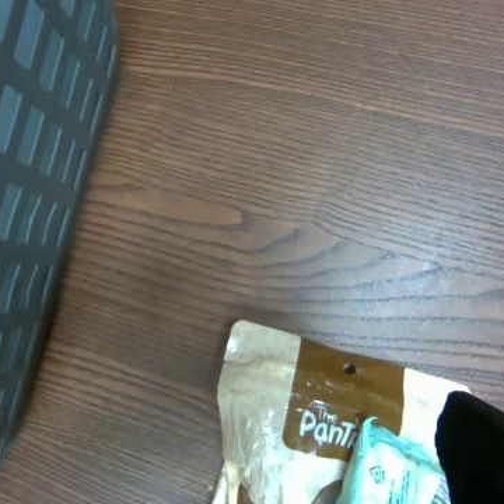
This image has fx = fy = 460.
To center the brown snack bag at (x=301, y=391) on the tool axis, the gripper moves 5 centimetres to the right and 12 centimetres down.
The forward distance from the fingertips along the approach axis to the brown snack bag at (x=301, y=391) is 14 centimetres.
